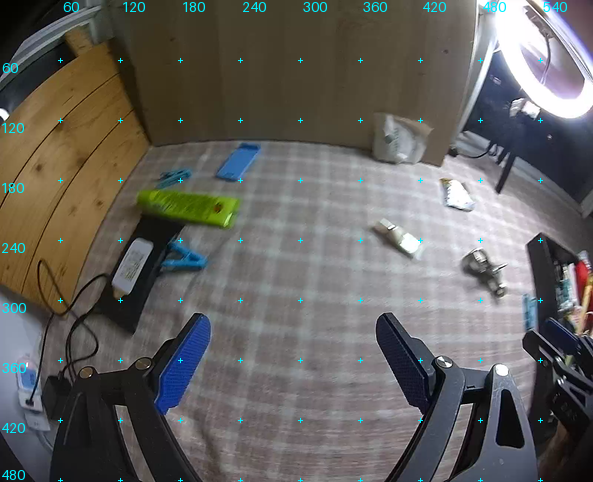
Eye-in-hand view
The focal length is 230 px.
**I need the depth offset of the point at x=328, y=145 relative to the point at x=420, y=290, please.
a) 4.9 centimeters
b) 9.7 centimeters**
b)

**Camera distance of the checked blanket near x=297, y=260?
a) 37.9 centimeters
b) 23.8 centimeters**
b)

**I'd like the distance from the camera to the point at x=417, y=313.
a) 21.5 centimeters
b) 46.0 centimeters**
a)

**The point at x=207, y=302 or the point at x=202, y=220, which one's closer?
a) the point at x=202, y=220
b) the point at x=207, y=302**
b)

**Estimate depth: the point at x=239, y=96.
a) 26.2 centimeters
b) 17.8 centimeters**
a)

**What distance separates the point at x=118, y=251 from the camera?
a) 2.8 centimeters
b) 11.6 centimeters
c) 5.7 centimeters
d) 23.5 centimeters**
d)

